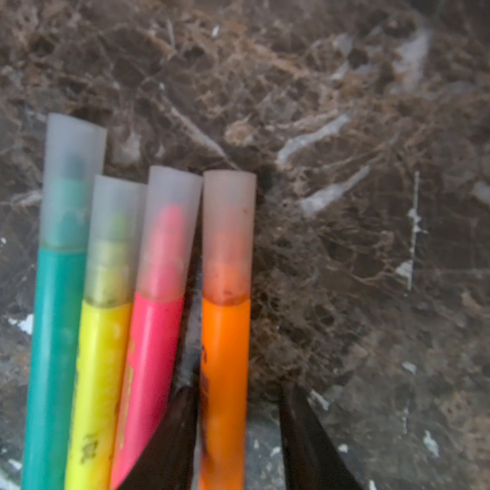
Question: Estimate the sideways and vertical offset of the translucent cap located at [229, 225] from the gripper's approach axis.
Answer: Left by 0.3 centimetres; up by 5.8 centimetres.

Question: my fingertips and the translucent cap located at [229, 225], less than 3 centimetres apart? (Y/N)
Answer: N.

